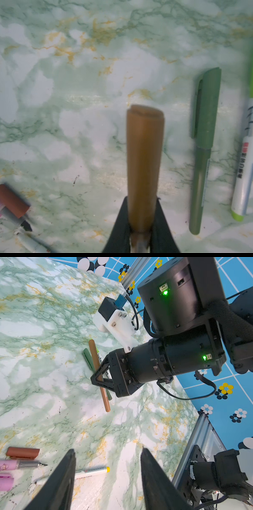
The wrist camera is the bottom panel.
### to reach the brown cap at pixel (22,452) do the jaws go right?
No.

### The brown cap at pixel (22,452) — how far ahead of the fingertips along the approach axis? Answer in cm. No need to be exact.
7 centimetres.

